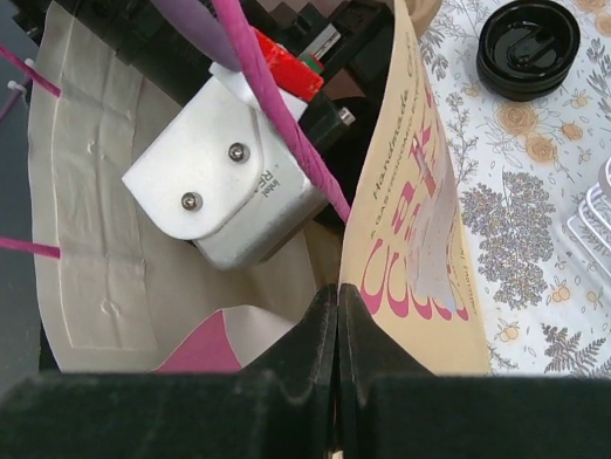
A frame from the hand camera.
**Question:** Find the distance between the round black lid at x=528, y=43 and the camera. (Unit: cm)
**Answer:** 44.4

**Question:** Width of the round black lid at x=528, y=43 please. (Unit: cm)
**Answer:** 8.9

